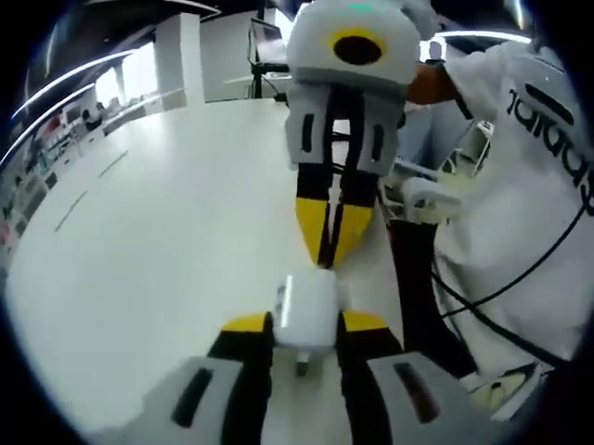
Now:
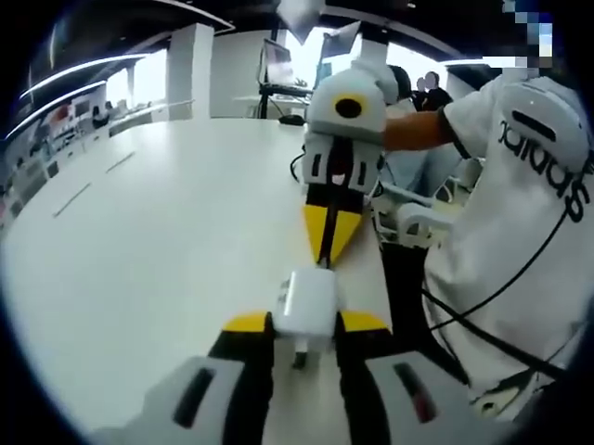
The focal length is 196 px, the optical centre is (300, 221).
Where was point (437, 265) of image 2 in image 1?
[447, 247]
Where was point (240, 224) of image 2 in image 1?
[237, 220]
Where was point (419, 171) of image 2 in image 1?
[425, 142]
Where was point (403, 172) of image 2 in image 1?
[410, 145]
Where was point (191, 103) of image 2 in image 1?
[184, 91]
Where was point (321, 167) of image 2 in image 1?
moved
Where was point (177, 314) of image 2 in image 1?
[181, 325]
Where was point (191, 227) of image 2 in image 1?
[187, 228]
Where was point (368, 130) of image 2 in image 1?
moved
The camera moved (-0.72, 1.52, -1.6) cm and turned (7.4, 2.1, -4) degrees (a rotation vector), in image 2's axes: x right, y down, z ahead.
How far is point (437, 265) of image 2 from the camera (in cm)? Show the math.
Same point in image 1: (447, 247)
Lens distortion: too large to triangulate
Depth by eye: about 29.3 cm
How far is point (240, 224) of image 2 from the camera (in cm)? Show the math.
Same point in image 1: (237, 220)
Lens distortion: small
Without the rotation = (237, 220) rotated by (-7.4, -2.1, 4) degrees = (228, 241)
Parallax in y = 241 - 224 = 17 px
Pixels from centre = 241 - 221 = 20 px
Depth = (focal length * move down - pixels from centre * move ahead) / parallax = (196 * 1.52 - 20 * (-1.6)) / 17 = (297.92 - (-32)) / 17 = 329.92 / 17 = 19.4 cm
